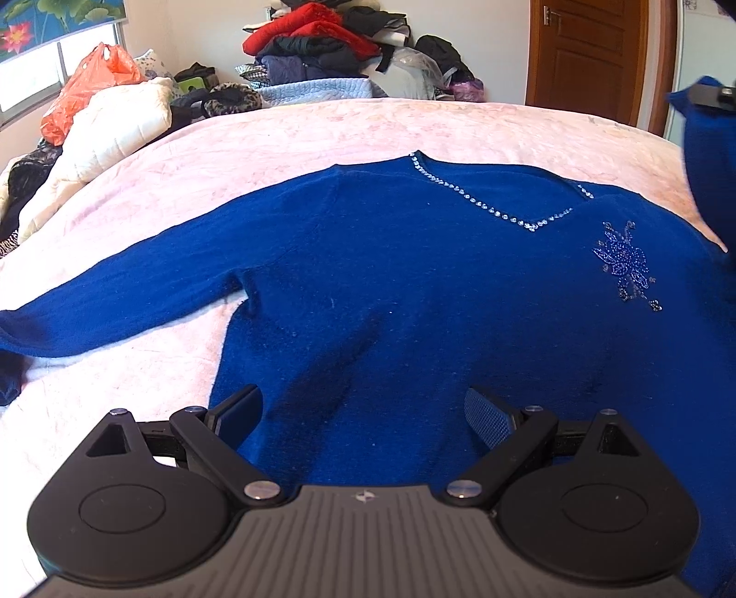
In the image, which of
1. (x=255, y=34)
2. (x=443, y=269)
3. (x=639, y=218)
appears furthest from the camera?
(x=255, y=34)

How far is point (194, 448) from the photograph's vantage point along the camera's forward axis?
0.238 ft

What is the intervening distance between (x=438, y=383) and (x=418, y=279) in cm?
8.1

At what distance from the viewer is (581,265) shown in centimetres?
23.3

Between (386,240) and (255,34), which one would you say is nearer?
(386,240)

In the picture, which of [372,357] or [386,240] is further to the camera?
[386,240]

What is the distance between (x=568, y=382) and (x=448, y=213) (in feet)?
0.590

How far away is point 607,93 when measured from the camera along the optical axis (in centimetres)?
163.5

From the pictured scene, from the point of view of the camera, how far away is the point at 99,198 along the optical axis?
419mm

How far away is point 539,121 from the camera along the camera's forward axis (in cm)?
51.0

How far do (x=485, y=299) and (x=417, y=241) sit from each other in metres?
0.076

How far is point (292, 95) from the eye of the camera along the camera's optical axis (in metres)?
0.849

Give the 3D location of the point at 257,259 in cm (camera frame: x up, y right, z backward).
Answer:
(3.6, -8.3, -25.6)

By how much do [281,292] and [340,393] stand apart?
0.087 metres

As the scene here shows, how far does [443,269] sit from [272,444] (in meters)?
0.160

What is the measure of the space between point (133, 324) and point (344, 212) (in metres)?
0.197

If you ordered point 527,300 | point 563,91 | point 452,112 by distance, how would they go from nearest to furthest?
point 527,300
point 452,112
point 563,91

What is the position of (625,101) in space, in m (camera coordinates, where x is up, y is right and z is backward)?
(1.478, 1.880, -1.619)

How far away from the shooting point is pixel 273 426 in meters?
0.155

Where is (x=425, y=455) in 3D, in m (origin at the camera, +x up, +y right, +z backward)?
(-0.068, 0.027, -0.146)

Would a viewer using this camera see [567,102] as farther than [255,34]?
Yes

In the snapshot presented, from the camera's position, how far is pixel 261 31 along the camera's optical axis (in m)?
1.375

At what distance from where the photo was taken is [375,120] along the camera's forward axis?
19.97 inches
